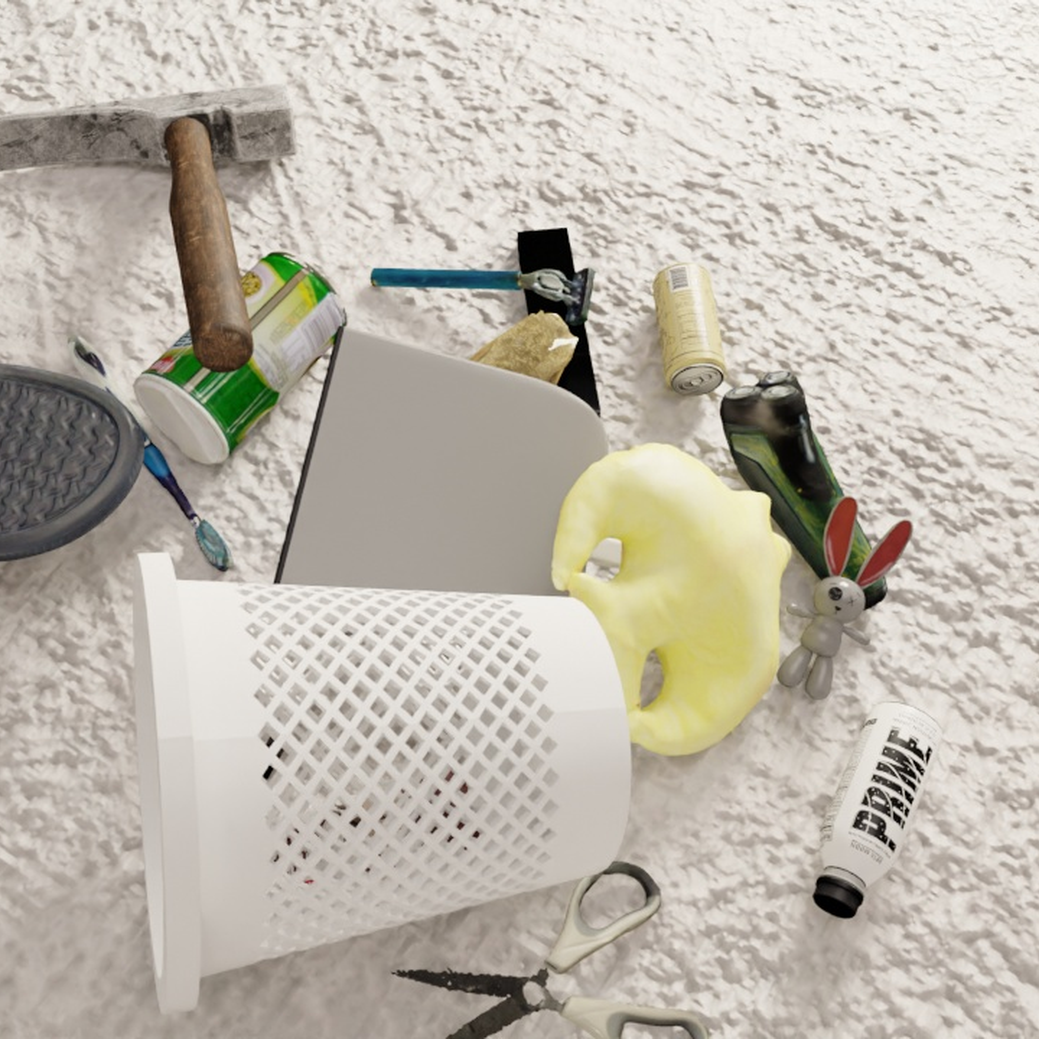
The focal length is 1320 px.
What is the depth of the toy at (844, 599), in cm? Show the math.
Endpoints: (856, 501), (782, 685)
Real size: about 11.1 cm
Apparent size = sqrt((856 - 782)^2 + (685 - 501)^2) = 198 px
Depth = focal length * real size / apparent size = 1320 * 11.1 / 198 = 74.0 cm
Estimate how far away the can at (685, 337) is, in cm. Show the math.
Endpoints: (680, 264), (698, 396)
Real size: about 8.4 cm
Apparent size = sqrt((698 - 680)^2 + (396 - 264)^2) = 133 px
Depth = focal length * real size / apparent size = 1320 * 8.4 / 133 = 83.4 cm
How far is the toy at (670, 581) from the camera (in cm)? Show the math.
Endpoints: (670, 444), (670, 756)
Real size: about 16.7 cm
Apparent size = 756 - 444 = 312 px
Depth = focal length * real size / apparent size = 1320 * 16.7 / 312 = 70.7 cm
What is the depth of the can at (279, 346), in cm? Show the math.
Endpoints: (324, 276), (164, 436)
Real size: about 13.3 cm
Apparent size = sqrt((324 - 164)^2 + (436 - 276)^2) = 226 px
Depth = focal length * real size / apparent size = 1320 * 13.3 / 226 = 77.7 cm
